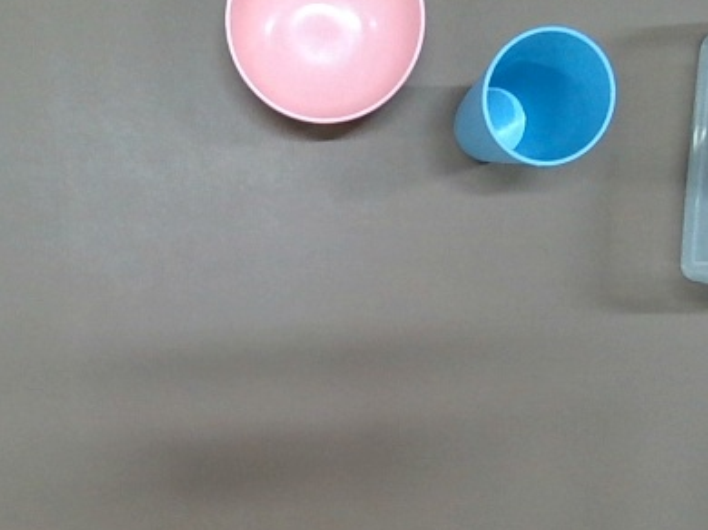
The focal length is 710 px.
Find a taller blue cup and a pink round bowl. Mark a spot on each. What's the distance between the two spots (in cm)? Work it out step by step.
Taller blue cup: at (540, 107), depth ≈ 50.6 cm
Pink round bowl: at (325, 0), depth ≈ 50.3 cm
Difference across the image ≈ 17.3 cm
Depth difference = 50.6 − 50.3 = 0.3 cm
Total distance = √(difference across the image² + depth difference²) = √(17.3² + 0.3²) = 17.3 cm
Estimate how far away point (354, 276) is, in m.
0.549
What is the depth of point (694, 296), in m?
0.556
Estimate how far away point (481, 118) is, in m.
0.445
